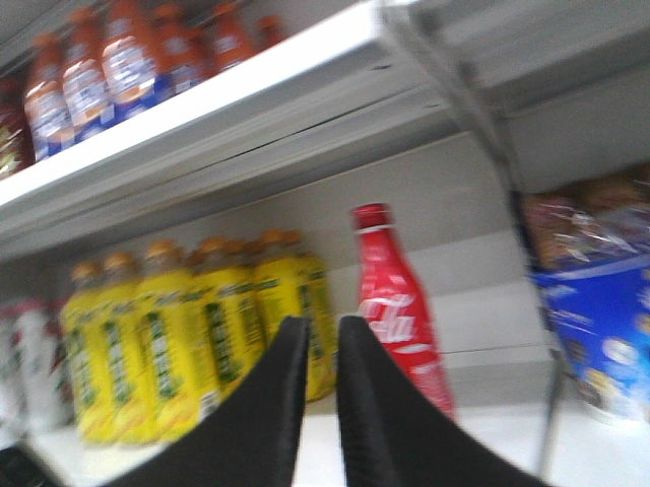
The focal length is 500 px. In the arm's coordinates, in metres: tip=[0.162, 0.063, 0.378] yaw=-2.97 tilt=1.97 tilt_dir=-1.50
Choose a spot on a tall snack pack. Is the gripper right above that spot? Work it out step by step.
Tall snack pack: pixel (393, 306)
Going straight down, the gripper lands at: (324, 353)
Gap right in the picture ≈ 0.051 m
Gap up in the picture ≈ 0.245 m
Picture right, in the arm's axes = (cos(yaw), sin(yaw)) = (cos(-2.97), sin(-2.97)) = (-0.985, -0.171)
Picture up, in the arm's axes = (-sin(yaw), cos(yaw)) = (0.171, -0.985)
Move = gap right × picture right + gap up × picture up = 0.051 × (-0.985, -0.171) + 0.245 × (0.171, -0.985) = (-0.008, -0.250) m
Target = tip + move = (0.162, 0.063) + (-0.008, -0.250) = (0.154, -0.187) m
Length of the move = √((-0.008)² + (-0.250)²) = 0.250 m
Lined up (within 0.02 m)? 0.250 ≥ 0.02, so no
